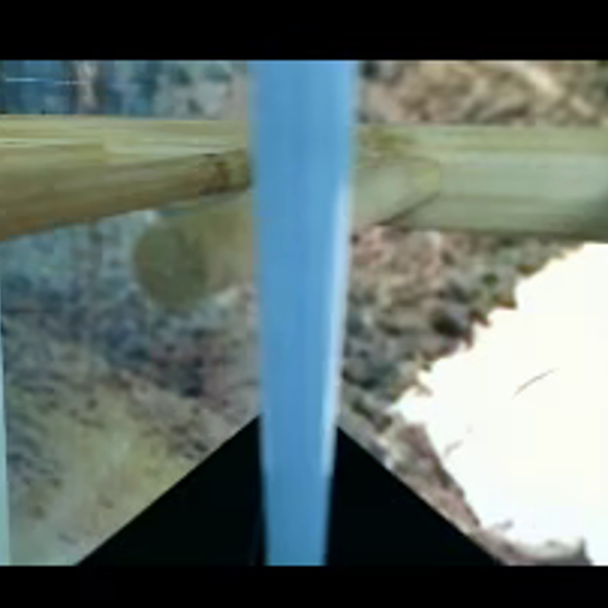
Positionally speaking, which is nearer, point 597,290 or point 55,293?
point 597,290

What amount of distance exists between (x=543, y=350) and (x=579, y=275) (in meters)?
0.02

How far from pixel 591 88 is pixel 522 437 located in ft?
0.23

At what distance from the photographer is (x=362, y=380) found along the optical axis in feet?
0.55

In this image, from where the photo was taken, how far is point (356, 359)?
0.17 metres

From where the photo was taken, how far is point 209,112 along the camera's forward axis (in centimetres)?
16.8

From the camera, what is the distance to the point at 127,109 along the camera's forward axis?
0.18 m

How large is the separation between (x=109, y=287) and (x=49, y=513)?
0.08 meters

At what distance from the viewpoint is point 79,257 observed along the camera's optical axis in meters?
0.19

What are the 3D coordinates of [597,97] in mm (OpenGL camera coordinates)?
(53, 37, -135)

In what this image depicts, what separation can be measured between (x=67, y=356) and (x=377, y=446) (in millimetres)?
93

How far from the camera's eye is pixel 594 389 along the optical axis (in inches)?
5.77

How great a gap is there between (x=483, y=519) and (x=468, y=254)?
0.198 feet

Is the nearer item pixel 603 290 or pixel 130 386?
pixel 603 290

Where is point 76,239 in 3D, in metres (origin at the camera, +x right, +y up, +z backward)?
(-0.061, 0.017, -0.191)

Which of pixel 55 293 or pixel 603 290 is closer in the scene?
pixel 603 290

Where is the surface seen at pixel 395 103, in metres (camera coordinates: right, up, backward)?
(0.019, 0.041, -0.150)

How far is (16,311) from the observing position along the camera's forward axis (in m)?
0.21

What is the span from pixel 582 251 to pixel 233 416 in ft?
0.30

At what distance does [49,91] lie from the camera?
0.607 ft

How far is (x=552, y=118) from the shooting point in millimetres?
139
